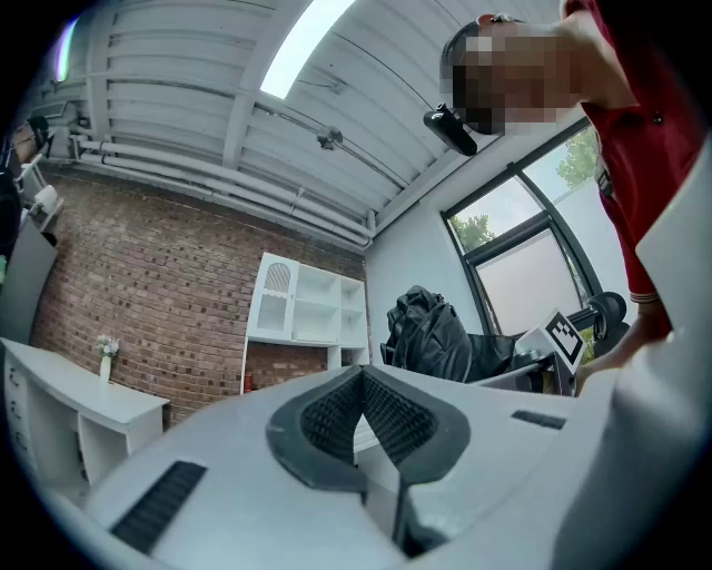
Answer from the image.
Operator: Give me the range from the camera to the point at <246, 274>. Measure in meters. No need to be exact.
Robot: 1.37m
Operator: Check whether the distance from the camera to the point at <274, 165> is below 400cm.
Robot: yes
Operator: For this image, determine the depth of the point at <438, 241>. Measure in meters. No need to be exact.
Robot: 1.51m
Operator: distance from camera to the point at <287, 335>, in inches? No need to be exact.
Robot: 44in
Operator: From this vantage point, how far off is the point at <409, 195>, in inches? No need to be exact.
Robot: 69in
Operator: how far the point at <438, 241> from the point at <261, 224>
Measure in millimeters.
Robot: 1858mm
